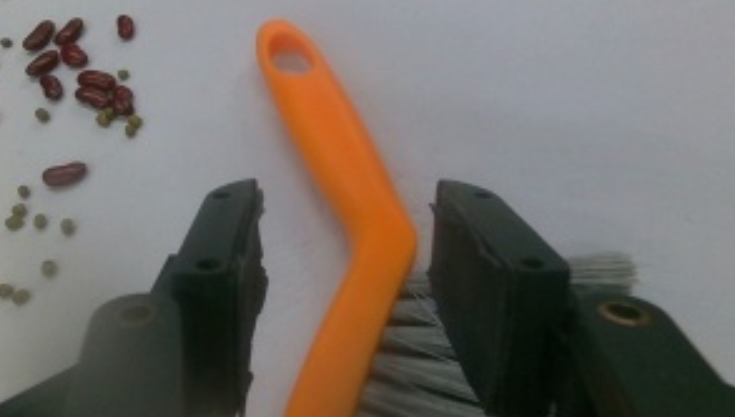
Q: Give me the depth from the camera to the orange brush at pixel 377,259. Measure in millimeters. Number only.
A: 158
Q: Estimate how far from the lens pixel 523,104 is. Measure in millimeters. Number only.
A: 206
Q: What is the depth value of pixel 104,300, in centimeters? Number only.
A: 15.9
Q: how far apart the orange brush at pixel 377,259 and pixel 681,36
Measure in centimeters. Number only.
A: 16.0
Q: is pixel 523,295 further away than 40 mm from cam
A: Yes
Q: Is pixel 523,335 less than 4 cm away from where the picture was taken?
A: No
